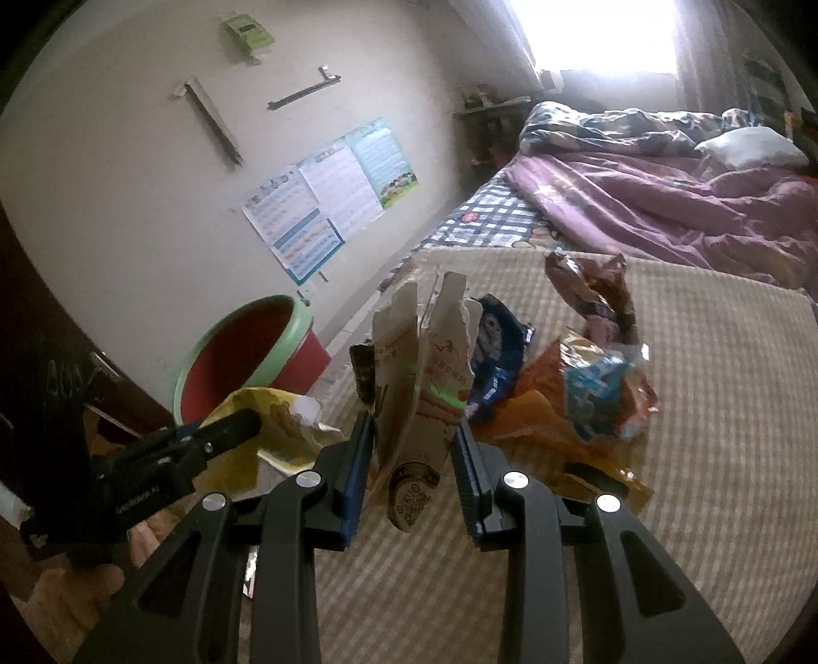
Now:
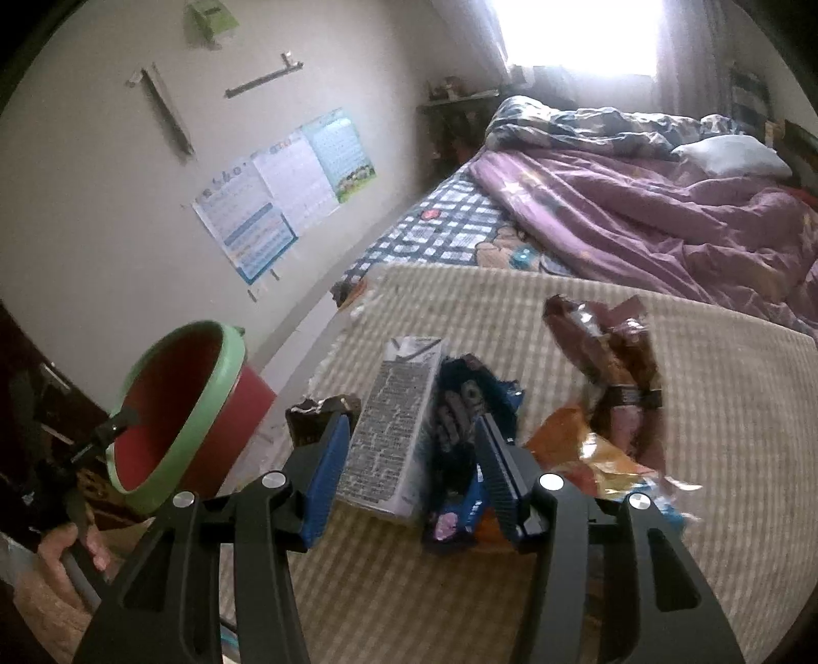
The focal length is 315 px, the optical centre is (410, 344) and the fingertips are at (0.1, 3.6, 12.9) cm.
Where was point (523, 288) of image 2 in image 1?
[538, 261]
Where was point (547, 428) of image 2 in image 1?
[548, 352]
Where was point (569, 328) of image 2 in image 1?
[561, 273]
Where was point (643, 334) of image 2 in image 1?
[618, 275]
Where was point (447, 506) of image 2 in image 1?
[472, 398]
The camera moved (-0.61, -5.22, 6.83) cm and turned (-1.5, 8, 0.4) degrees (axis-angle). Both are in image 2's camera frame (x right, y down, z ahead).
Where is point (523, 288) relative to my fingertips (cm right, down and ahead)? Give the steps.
Match in image 1: (538, 261)
Lens distortion: too large to triangulate
Depth by eye ≈ 27.0 cm
Right of the camera ≈ 10.3 cm
Down from the camera ≈ -5.1 cm
From the fingertips = (right, down, depth) - fingertips = (10.3, -5.1, 27.0) - (0.1, 3.6, 12.9) = (10.2, -8.7, 14.1) cm
Would the fingertips close on that exact spot? no
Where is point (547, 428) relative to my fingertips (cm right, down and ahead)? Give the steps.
Match in image 1: (548, 352)
Lens distortion: too large to triangulate
Depth by eye ≈ 13.7 cm
Right of the camera ≈ 6.6 cm
Down from the camera ≈ 4.0 cm
From the fingertips = (right, down, depth) - fingertips = (6.6, 4.0, 13.7) - (0.1, 3.6, 12.9) = (6.5, 0.4, 0.8) cm
Would the fingertips close on that exact spot? no
